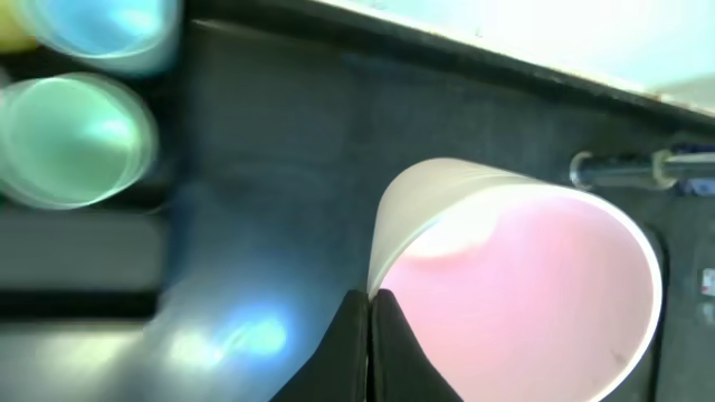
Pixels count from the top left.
does the spot at pixel [275, 313] exceed 0.2m in distance from the camera
(Y/N)

Y

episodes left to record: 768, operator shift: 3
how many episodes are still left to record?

768 episodes

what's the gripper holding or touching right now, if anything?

the rim of a pink cup

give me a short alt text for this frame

Wrist camera view of a gripper at a pink cup, with other colored cups blurred in the background.

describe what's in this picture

A dark gripper is at the rim of a pink cup over a dark surface, with blurry green and blue cups off to the left.

